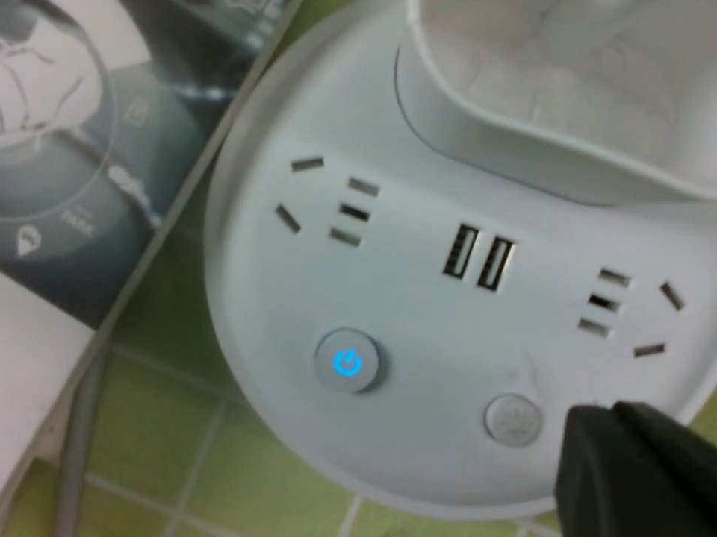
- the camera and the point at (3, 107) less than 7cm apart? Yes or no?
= No.
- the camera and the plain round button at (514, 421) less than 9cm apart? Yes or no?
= No.
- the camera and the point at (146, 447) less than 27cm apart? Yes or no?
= Yes.
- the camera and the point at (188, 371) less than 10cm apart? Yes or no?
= No.
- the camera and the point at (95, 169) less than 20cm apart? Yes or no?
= Yes.
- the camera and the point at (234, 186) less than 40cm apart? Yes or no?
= Yes.
